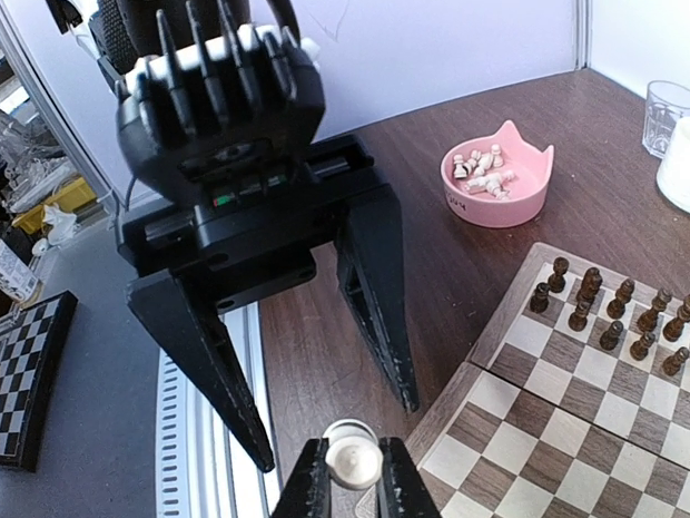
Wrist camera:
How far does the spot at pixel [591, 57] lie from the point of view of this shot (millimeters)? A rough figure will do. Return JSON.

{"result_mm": 609}

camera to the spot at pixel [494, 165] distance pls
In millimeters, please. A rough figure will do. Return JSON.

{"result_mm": 437}

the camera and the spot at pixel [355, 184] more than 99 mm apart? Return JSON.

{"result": true}

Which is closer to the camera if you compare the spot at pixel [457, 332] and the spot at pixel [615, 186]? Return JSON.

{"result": "spot at pixel [457, 332]"}

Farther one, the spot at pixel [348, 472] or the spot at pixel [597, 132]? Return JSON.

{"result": "spot at pixel [597, 132]"}

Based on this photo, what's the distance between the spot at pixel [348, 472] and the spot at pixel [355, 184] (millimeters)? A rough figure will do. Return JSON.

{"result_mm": 93}

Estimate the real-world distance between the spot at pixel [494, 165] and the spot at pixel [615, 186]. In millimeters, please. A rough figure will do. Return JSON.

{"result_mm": 162}

